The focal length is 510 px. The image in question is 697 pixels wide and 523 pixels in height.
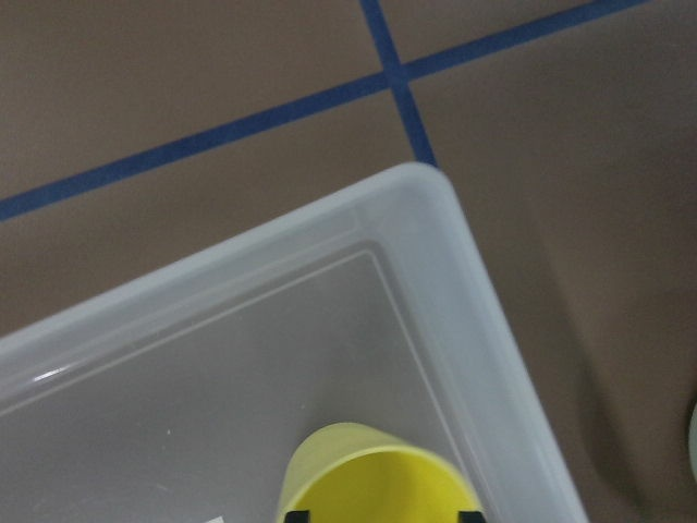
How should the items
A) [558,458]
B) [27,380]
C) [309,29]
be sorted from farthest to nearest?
[309,29], [27,380], [558,458]

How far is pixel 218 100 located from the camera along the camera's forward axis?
0.261 m

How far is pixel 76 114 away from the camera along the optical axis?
0.254 m

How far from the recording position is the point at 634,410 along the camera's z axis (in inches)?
10.61

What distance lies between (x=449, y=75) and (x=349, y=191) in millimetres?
147

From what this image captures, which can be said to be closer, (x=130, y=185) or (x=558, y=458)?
(x=558, y=458)

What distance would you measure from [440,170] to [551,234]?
2.72 inches

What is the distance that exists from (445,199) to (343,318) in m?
0.112

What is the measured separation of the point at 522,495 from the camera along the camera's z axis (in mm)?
257

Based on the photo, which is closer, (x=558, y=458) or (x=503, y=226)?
(x=558, y=458)

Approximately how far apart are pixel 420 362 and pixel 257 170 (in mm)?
129

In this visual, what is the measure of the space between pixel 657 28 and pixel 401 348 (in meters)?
0.230

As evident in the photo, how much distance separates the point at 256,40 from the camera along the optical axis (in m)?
0.264

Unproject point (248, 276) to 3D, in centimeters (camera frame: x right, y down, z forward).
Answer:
(-5.0, 0.6, 25.4)

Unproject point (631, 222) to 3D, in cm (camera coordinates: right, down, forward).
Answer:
(15.4, -2.3, 27.6)

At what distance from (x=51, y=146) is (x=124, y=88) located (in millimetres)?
46

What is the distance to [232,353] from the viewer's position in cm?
25.3

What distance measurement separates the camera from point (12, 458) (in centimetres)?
24.1

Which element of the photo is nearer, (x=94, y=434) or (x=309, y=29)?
(x=94, y=434)

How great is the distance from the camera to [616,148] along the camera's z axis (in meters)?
0.278

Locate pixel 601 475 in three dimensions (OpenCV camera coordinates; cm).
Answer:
(13.3, 11.1, 26.6)

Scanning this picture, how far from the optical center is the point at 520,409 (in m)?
0.169

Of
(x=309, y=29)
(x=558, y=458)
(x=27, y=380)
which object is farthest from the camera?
(x=309, y=29)
